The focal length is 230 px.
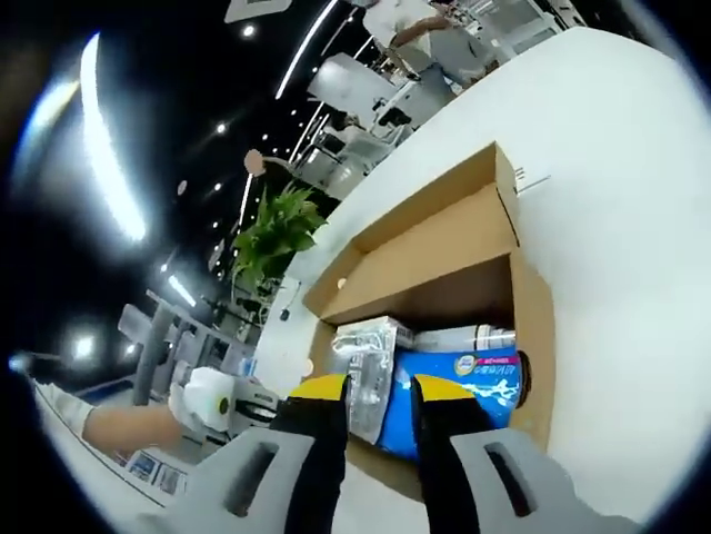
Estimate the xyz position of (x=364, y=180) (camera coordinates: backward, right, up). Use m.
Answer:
(-1.041, -0.041, 0.427)

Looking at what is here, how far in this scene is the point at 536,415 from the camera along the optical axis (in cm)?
8.4

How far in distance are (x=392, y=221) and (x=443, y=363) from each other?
0.783ft

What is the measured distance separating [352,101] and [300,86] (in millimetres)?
1294

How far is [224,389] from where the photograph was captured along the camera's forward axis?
0.20 meters

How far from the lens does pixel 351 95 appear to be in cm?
406.8

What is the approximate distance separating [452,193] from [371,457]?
0.987 ft

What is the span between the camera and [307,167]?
557.8cm

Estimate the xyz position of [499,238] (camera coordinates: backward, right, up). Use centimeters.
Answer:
(-14.2, 8.5, 2.3)

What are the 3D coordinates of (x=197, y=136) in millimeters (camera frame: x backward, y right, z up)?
(-2094, -2403, 1844)

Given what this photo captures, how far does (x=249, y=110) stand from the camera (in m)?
2.91

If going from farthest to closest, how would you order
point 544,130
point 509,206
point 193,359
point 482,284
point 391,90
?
point 391,90 → point 193,359 → point 544,130 → point 482,284 → point 509,206

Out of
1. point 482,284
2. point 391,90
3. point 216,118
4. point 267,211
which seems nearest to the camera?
point 482,284

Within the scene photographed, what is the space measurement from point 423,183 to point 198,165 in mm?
3622

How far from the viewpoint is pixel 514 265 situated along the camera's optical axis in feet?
0.38

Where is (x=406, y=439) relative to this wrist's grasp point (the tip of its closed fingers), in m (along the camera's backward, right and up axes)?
(-0.017, 0.013, -0.073)

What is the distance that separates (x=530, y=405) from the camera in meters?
0.08

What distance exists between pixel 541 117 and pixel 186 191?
12.675ft

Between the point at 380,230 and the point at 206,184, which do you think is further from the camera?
the point at 206,184

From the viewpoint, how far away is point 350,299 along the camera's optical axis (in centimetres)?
29.2

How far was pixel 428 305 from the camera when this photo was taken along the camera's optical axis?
0.676 ft

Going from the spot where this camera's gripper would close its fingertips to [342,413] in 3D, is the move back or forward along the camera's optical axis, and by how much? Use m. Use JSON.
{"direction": "back", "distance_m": 0.053}

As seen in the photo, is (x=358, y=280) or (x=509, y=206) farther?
(x=358, y=280)

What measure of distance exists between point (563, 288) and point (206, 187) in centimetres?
428.9

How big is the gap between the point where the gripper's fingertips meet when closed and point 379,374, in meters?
0.09

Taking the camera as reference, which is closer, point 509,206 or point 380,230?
point 509,206

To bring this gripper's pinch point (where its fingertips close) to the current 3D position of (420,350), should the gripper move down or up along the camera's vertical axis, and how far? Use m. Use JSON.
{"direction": "down", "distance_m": 0.026}
